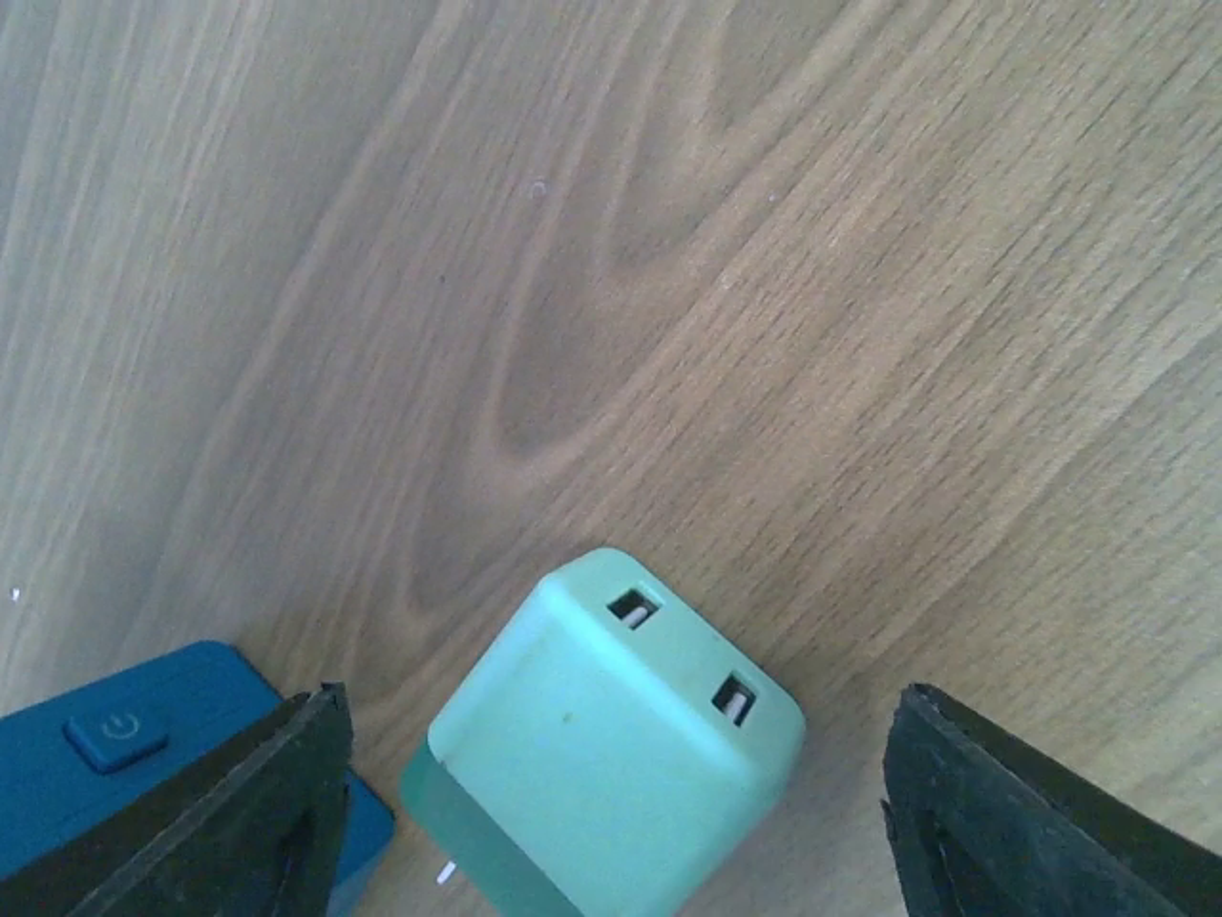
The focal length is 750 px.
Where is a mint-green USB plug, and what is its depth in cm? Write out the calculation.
Pixel: (613, 746)
Endpoints: (481, 657), (717, 866)
Apparent span = √((717 − 481)² + (866 − 657)²) = 315 px
Actual span ≈ 4.0 cm
Distance = focal length × actual span ÷ apparent span = 750 × 4.0 ÷ 315 = 9.5 cm
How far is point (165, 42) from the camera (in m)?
0.144
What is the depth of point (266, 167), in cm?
13.7
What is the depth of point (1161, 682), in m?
0.088
